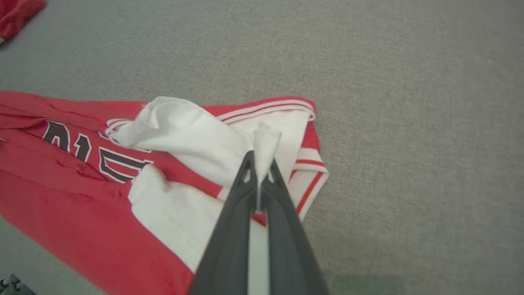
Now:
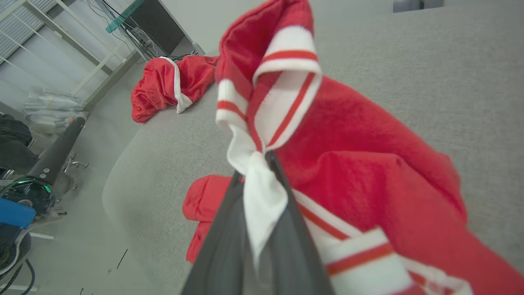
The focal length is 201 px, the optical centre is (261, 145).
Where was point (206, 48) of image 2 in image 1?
out of view
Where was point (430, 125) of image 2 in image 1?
[184, 68]
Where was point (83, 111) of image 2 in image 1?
out of view
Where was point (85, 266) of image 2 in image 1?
out of view
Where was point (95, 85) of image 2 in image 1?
out of view
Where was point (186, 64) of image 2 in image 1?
out of view
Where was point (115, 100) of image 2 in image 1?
out of view
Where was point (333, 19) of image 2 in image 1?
out of view
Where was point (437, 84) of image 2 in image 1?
[205, 32]
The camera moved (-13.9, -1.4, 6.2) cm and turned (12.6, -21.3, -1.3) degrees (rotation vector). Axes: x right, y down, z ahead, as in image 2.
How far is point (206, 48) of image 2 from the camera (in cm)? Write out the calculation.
In image 1: out of view, so can't triangulate
Depth ~ 110.3 cm
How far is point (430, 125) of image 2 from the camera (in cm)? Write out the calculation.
In image 1: (184, 68)
Lens distortion: small
Corrected for the turn = (184, 68) rotated by (-12.6, 21.3, 1.3) degrees = (265, 118)
Shift in x = 265 - 430 = -165 px
Pixels from centre = 265 - 261 = 4 px
Depth = (focal length * move right - pixels from centre * move ahead) / shift = (201 * (-13.9) - 4 * 6.2) / (-165) = (-2793.9 - 24.8) / (-165) = -2818.7 / (-165) = 17.1 cm
